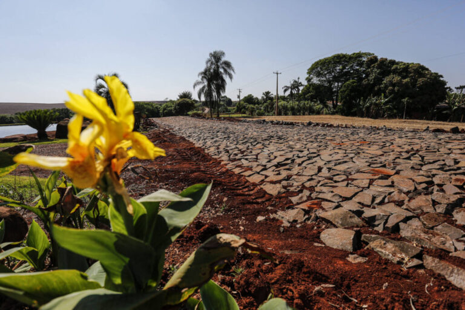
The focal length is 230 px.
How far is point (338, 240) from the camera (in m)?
2.016
